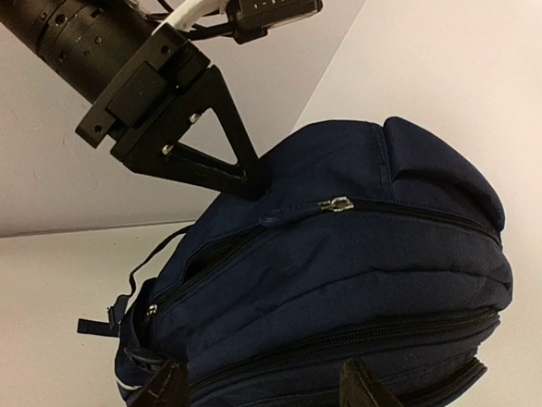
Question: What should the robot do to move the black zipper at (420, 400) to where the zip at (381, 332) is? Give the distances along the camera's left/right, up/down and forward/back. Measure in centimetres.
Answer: Left by 3.5 cm, up by 5.4 cm, back by 0.6 cm

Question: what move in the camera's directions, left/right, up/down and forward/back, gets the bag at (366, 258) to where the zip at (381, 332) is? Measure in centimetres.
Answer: Right by 0.9 cm, down by 4.1 cm, back by 0.7 cm

